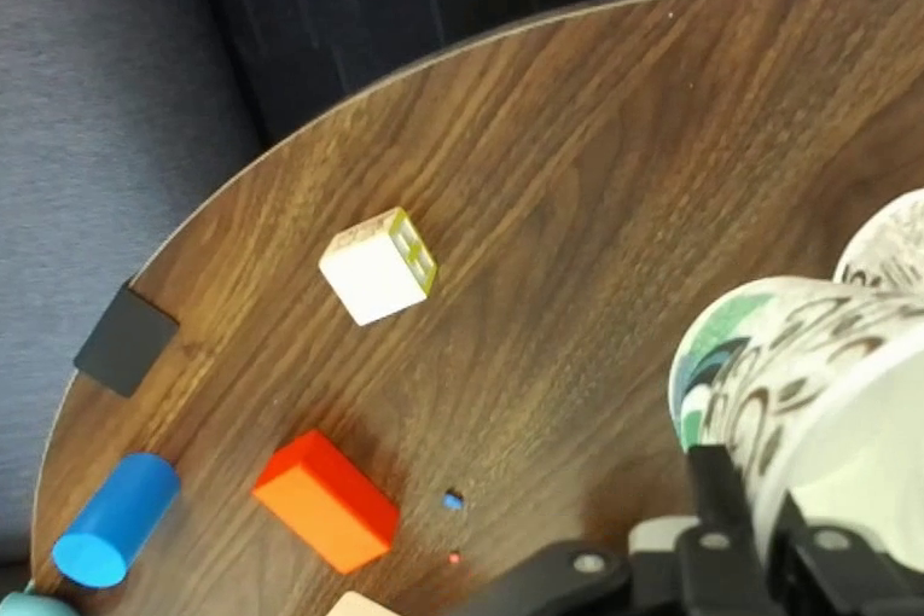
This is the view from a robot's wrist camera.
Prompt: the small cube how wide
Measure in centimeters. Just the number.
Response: 3.9

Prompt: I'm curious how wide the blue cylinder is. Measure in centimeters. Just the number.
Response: 3.0

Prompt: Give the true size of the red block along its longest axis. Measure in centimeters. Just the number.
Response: 6.7

